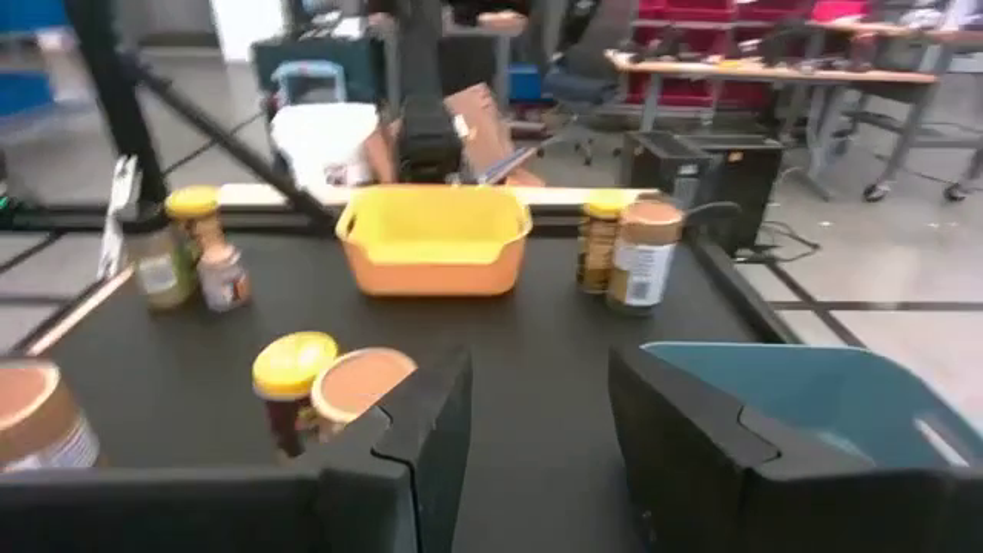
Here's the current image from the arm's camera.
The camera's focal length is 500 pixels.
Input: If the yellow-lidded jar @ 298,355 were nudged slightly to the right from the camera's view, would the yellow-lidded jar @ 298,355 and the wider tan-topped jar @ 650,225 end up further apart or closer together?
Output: closer together
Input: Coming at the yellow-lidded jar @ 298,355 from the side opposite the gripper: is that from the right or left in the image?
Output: left
